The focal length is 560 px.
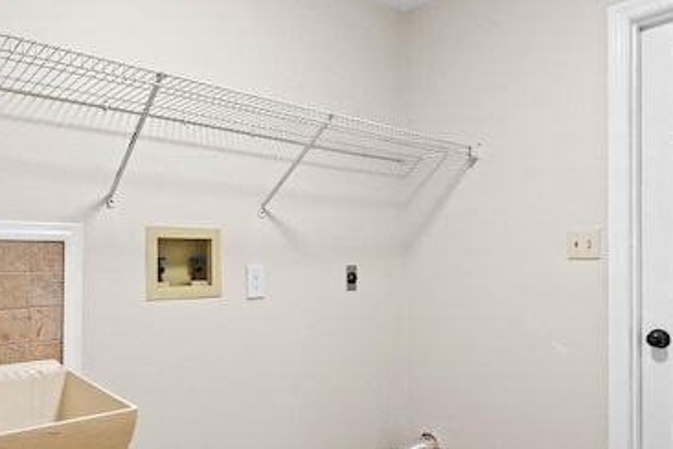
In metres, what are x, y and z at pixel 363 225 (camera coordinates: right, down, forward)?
(0.11, 0.01, 2.46)

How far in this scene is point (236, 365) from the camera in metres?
1.98

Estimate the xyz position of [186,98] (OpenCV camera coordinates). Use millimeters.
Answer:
(-471, -389, 1744)

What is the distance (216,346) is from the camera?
1922mm

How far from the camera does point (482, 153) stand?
2.34 meters

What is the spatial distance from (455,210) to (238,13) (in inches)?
45.9

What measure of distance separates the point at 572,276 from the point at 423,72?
43.9 inches

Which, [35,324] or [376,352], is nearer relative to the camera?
[35,324]

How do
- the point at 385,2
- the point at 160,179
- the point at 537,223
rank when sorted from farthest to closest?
1. the point at 385,2
2. the point at 537,223
3. the point at 160,179

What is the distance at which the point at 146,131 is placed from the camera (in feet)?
5.82

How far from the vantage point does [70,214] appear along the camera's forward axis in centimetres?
160

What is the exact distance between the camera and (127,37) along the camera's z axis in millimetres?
1752

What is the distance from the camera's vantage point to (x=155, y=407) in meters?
1.75

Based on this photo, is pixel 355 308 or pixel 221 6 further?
pixel 355 308

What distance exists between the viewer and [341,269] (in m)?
2.36

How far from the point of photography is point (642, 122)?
196cm

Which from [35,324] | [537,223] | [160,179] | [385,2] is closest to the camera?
[35,324]

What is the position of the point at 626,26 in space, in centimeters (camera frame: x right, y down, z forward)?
(95, -65, 196)

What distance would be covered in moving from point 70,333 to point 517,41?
1916mm

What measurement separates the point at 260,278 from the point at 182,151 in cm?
54

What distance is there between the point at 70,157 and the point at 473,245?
1.55m

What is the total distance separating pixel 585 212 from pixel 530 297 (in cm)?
37
